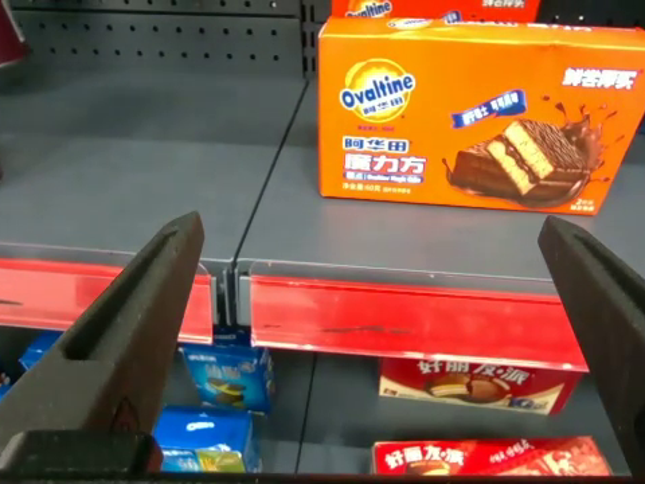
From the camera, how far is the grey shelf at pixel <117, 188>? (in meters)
About 0.305 m
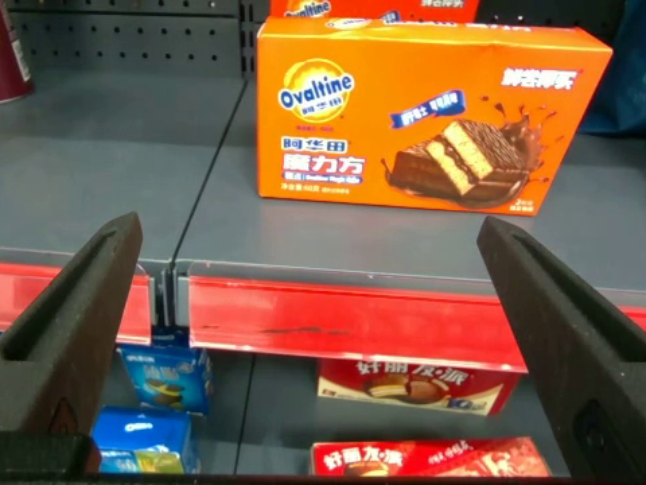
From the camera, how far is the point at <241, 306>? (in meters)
About 0.238 m
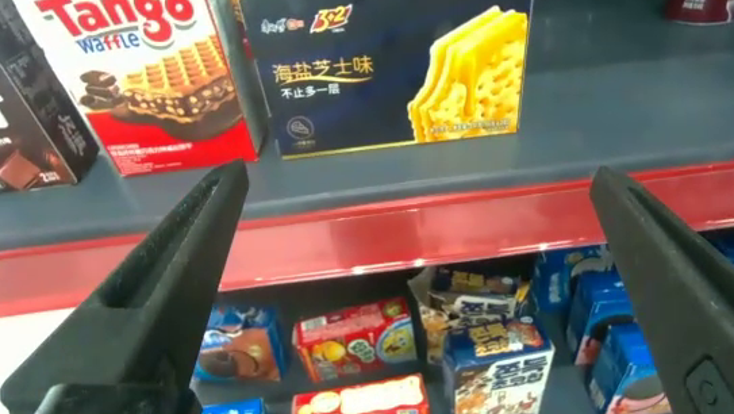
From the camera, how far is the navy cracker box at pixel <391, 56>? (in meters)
About 0.253 m
